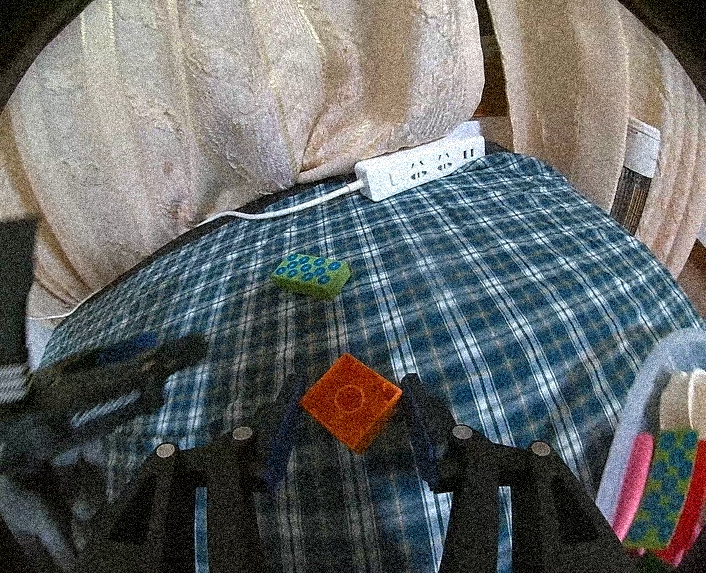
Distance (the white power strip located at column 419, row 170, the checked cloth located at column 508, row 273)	177 millimetres
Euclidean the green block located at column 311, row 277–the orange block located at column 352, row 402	120 millimetres
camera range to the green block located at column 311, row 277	206 millimetres
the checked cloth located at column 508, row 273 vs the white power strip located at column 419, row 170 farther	the white power strip
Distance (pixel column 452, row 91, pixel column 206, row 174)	328 millimetres
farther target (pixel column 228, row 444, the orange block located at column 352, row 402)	the orange block located at column 352, row 402
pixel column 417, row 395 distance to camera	100 millimetres
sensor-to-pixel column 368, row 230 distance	256 millimetres
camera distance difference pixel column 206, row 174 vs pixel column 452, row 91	102 millimetres
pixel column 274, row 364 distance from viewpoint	179 millimetres
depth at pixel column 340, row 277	206 millimetres
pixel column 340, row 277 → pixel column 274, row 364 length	81 millimetres
